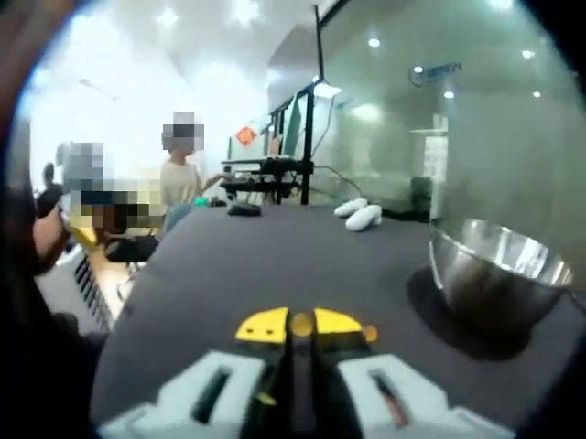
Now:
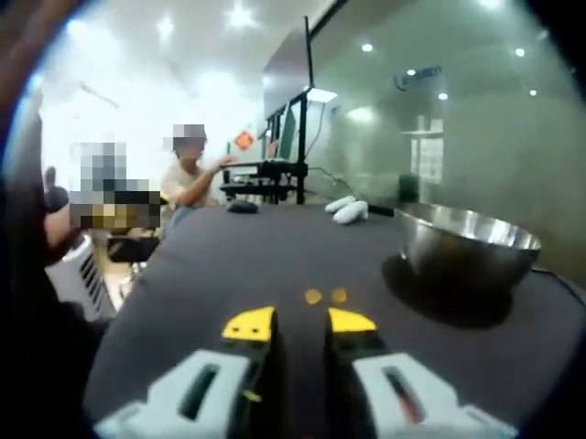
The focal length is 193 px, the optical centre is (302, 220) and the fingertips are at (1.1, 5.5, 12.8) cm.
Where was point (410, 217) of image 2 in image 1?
[450, 240]
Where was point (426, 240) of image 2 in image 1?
[465, 268]
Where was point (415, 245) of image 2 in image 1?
[452, 271]
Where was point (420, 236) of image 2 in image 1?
[459, 262]
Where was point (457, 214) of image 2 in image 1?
[489, 231]
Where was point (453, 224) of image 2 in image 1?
[485, 244]
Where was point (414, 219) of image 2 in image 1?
[455, 243]
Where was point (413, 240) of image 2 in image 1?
[450, 265]
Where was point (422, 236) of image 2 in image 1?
[461, 263]
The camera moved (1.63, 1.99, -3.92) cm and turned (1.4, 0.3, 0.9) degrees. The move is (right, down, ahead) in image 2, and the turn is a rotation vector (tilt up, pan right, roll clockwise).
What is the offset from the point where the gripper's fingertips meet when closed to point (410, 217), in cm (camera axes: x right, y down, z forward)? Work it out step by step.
Same point in image 1: (450, 240)
Lens distortion: too large to triangulate
Depth: about 15.3 cm
Right of the camera: about 9.7 cm
Down from the camera: about -0.3 cm
Offset = (right, down, depth) - fingertips = (9.7, -0.3, 15.3) - (1.1, 5.5, 12.8) = (8.6, -5.8, 2.5) cm
Between the fingers? no
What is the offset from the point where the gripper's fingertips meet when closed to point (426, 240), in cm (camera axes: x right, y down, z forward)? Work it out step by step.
Same point in image 1: (465, 268)
Lens distortion: too large to triangulate
Depth: about 13.9 cm
Right of the camera: about 10.6 cm
Down from the camera: about 1.7 cm
Offset = (right, down, depth) - fingertips = (10.6, 1.7, 13.9) - (1.1, 5.5, 12.8) = (9.5, -3.8, 1.1) cm
Between the fingers? no
